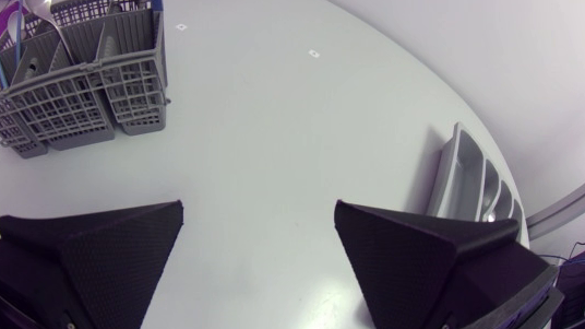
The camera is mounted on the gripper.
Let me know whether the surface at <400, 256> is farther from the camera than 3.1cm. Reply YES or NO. YES
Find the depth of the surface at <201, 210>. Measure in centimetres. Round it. About 23cm.
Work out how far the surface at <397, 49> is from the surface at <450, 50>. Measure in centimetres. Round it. That's roughly 15cm.
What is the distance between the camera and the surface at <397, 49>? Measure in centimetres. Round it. Somewhere near 53cm.
